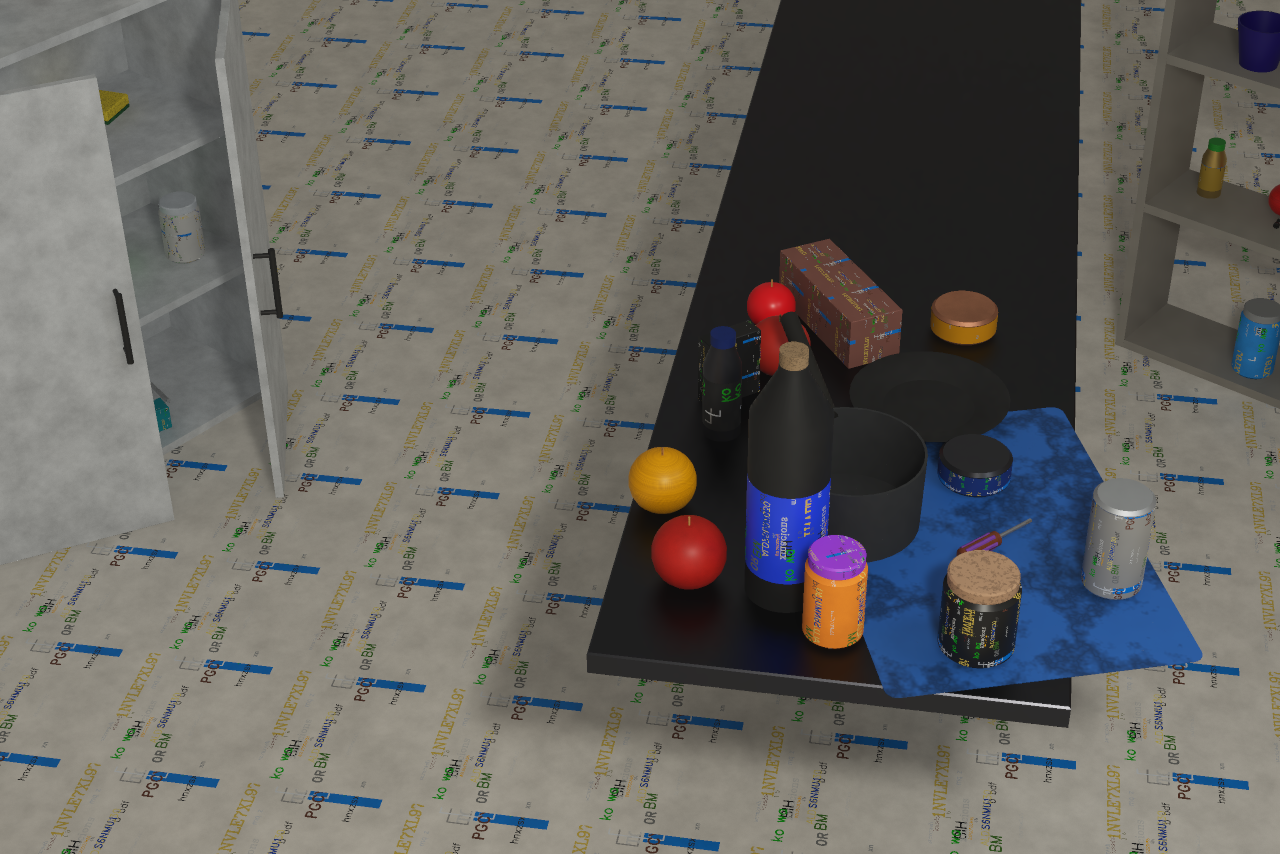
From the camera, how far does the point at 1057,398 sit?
101.10 inches

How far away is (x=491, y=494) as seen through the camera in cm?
359.1

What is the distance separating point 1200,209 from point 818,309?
135.8cm

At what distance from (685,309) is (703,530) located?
73.24 inches

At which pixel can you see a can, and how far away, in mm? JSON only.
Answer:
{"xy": [1118, 538], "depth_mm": 2201}

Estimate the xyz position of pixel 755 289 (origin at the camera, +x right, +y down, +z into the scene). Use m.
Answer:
(0.149, -0.177, 2.682)

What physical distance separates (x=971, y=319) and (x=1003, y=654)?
2.034 ft

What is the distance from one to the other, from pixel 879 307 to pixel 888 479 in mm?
286

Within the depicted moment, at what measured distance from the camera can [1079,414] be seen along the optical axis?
148.43 inches

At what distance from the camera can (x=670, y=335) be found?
3995mm

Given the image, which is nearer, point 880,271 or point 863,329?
point 863,329

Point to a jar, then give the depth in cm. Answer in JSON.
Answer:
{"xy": [835, 592], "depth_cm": 214.2}

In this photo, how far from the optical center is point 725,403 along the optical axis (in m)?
2.468

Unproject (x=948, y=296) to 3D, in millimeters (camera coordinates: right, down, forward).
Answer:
(400, -169, 2697)

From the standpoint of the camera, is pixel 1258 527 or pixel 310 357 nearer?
pixel 1258 527

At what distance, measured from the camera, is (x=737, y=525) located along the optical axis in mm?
2368

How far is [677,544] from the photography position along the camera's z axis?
223.2 cm

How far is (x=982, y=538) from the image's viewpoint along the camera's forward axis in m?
2.314

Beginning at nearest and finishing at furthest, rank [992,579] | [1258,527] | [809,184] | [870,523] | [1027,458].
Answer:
[992,579], [870,523], [1027,458], [809,184], [1258,527]
